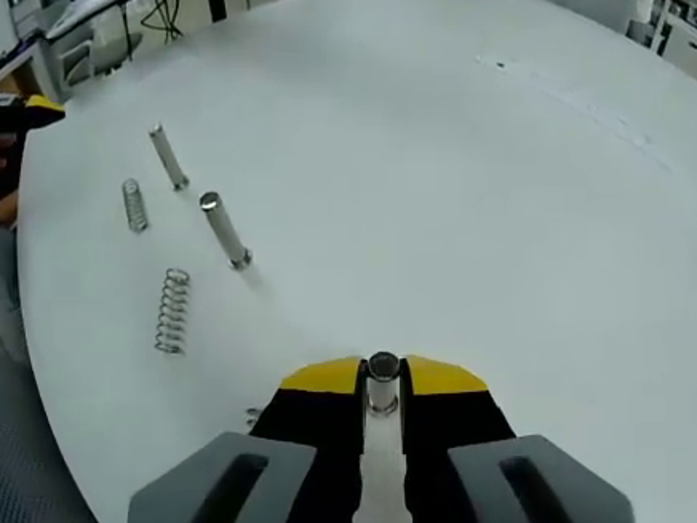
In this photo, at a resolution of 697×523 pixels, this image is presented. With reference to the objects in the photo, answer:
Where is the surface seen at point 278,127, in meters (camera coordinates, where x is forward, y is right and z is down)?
(0.288, -0.065, -0.120)

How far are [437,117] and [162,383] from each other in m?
0.307

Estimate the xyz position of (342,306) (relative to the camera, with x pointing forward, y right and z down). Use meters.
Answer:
(0.195, -0.003, 0.026)

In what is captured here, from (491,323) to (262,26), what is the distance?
1.805 feet

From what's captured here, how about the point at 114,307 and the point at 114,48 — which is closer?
the point at 114,307

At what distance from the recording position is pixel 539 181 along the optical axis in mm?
241

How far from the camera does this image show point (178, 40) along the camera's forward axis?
456mm

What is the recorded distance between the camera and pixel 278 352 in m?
0.181

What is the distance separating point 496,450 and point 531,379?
13.2 cm

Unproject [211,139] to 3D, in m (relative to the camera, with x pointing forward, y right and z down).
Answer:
(0.284, -0.130, -0.109)

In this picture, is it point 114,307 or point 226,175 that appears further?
point 226,175

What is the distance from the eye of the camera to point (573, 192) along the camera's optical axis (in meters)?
0.233

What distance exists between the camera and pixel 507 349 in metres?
0.174

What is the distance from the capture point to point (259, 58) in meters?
0.377

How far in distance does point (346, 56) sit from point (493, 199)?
0.272 metres

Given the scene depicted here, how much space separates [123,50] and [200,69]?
6.046ft

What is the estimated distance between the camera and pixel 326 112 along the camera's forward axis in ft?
0.975

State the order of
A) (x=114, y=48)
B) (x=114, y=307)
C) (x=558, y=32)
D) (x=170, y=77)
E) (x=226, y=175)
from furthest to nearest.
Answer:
(x=114, y=48), (x=558, y=32), (x=170, y=77), (x=226, y=175), (x=114, y=307)

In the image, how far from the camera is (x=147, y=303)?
19.7 cm

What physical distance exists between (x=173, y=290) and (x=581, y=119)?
424 mm

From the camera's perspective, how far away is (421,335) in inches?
7.21

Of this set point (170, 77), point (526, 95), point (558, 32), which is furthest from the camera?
point (558, 32)

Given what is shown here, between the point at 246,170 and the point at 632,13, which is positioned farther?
the point at 632,13
